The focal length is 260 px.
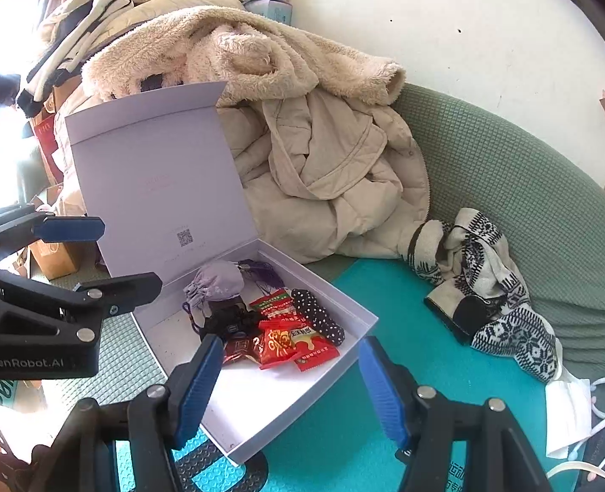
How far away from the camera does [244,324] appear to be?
0.309 meters

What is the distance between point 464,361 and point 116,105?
57.8cm

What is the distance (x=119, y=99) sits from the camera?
0.210 meters

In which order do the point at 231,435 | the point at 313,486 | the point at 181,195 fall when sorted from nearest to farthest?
1. the point at 313,486
2. the point at 231,435
3. the point at 181,195

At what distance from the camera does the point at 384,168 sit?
439 mm

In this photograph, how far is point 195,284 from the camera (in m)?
0.296

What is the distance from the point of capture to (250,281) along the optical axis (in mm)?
394

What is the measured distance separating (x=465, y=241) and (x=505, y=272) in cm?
9.5

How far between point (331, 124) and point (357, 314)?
0.337 metres

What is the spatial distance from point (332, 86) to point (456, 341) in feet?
1.634

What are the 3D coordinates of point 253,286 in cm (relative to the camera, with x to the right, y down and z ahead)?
(-7.5, 6.1, 38.7)

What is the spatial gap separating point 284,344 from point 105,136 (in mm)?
343

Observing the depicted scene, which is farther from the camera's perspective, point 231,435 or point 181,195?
point 181,195

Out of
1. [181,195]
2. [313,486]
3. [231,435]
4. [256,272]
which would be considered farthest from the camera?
[256,272]

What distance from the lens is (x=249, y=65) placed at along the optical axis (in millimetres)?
307

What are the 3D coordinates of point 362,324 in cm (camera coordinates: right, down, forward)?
(7.4, 9.5, 30.2)

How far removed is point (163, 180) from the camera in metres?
0.299

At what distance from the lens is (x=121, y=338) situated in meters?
0.277

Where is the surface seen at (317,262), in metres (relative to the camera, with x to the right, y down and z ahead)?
(0.026, 0.030, 0.453)

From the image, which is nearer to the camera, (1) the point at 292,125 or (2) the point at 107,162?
(2) the point at 107,162

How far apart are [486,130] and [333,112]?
0.290 m

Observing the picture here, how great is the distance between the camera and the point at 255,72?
0.323 m
